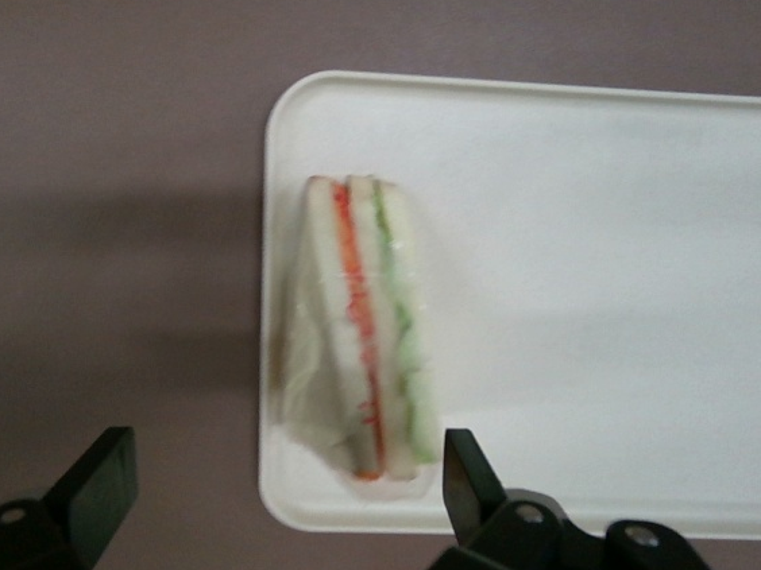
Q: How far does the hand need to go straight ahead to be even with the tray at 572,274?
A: 140 mm
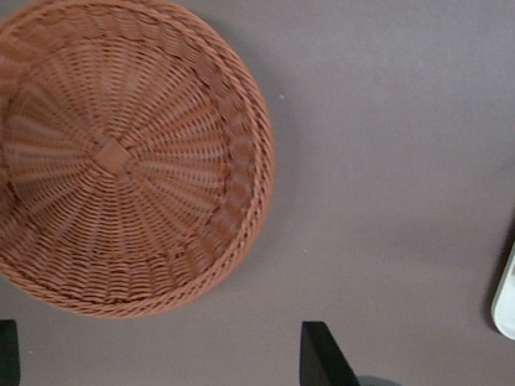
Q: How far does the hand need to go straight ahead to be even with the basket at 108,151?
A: 300 mm
